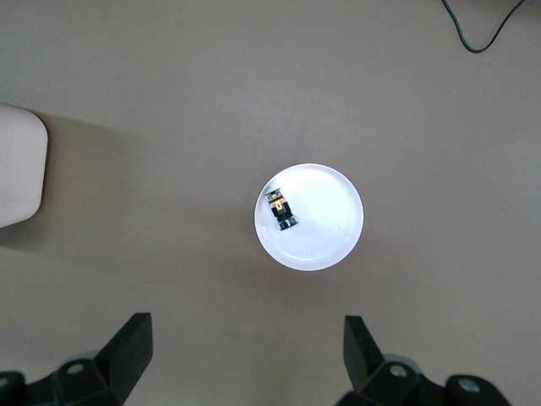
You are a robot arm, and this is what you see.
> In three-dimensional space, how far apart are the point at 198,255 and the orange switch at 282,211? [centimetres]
Best guess: 18.1 cm.
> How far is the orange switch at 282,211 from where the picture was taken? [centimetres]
53.7 cm.
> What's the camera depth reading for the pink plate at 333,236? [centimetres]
Approximately 57.5 cm.
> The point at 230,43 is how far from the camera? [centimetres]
That's 54.5 cm.
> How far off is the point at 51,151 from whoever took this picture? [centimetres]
Estimated at 58.1 cm.
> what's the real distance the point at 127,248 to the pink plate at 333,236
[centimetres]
It comes to 37.5 cm.
